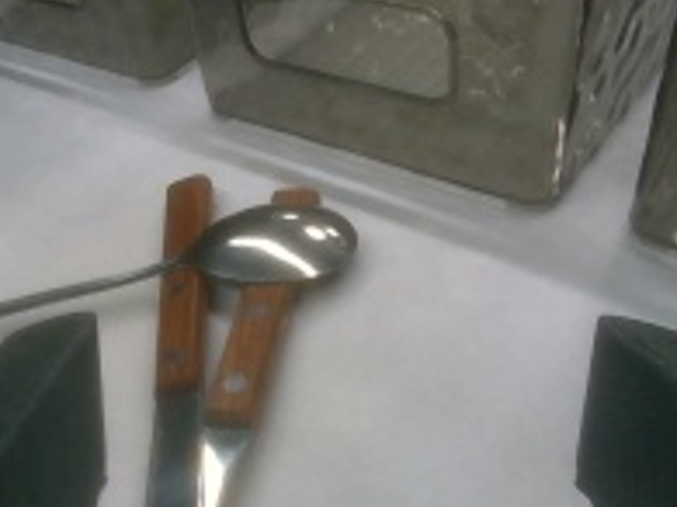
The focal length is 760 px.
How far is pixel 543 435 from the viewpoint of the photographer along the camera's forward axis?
0.19m

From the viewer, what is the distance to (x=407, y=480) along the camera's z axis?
181 millimetres

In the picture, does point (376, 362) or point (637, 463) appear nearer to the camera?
point (637, 463)

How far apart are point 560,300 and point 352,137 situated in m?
0.10

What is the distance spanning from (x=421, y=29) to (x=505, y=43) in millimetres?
28

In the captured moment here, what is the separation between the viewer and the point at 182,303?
216mm

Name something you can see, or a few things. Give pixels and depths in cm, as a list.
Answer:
- wooden-handled knife (182, 293): 22.0 cm
- spoon (276, 244): 23.3 cm

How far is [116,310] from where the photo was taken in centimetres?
23.5

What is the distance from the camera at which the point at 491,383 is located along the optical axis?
0.660 ft

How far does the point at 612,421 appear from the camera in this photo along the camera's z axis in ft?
0.31

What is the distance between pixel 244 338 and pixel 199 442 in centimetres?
3.3

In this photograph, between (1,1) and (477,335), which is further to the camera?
(1,1)

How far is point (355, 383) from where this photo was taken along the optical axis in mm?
205

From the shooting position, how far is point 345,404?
0.20m

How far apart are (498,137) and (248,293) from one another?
90 millimetres

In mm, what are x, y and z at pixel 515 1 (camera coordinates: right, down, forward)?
(46, -66, 208)

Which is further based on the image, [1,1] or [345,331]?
[1,1]

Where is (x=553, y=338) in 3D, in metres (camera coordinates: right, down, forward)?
(0.058, 0.024, 0.211)
